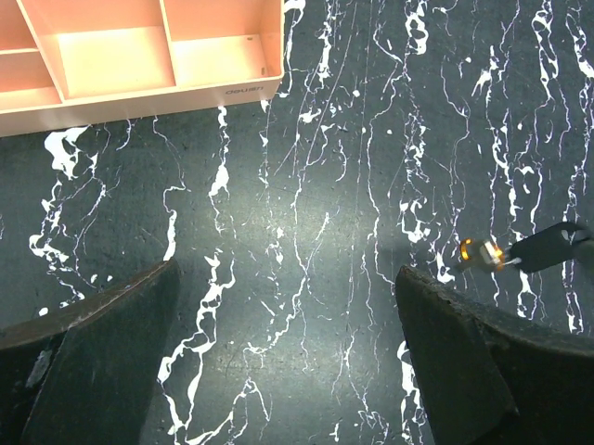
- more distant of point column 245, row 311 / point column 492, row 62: Point column 492, row 62.
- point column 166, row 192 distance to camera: 11.9 inches.
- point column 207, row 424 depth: 11.7 inches.
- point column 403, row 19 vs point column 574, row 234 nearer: Point column 574, row 234.
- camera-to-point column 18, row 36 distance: 9.9 inches.
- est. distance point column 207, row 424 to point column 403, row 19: 16.5 inches.
